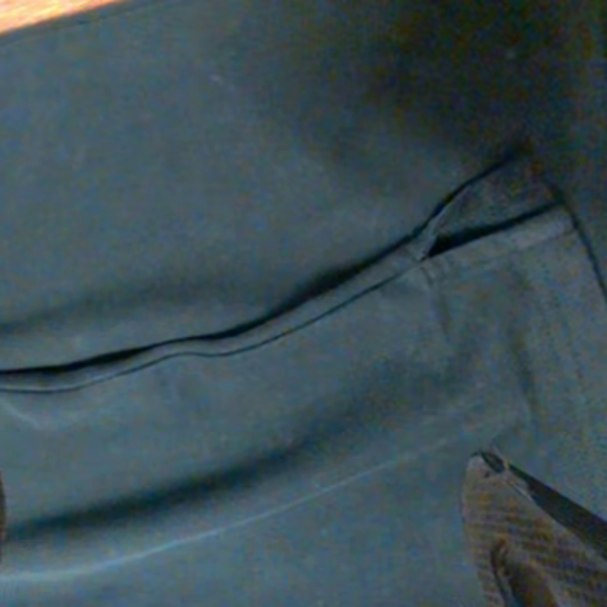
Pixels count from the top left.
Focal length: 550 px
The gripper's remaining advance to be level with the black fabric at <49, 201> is six inches.
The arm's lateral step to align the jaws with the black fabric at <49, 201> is three inches to the left.
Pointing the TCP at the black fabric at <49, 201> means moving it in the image up.
